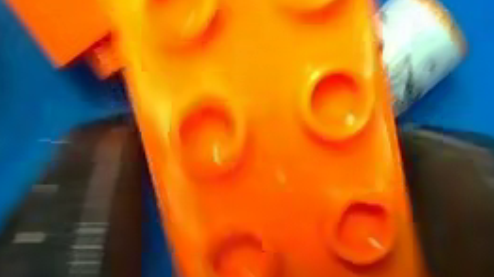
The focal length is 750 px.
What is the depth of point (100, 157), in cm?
8.9
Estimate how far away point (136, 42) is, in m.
0.087
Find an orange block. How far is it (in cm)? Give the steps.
Position in the image: (242, 17)
Edge pixels: (154, 178), (395, 134)
Size in the image = sqrt((395 - 154)**2 + (178 - 134)**2) = 245 px
Physical size ~ 2.9 cm
Depth = focal length * physical size / size in the image = 750 * 2.9 / 245 = 8.9 cm
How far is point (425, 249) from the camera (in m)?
0.094
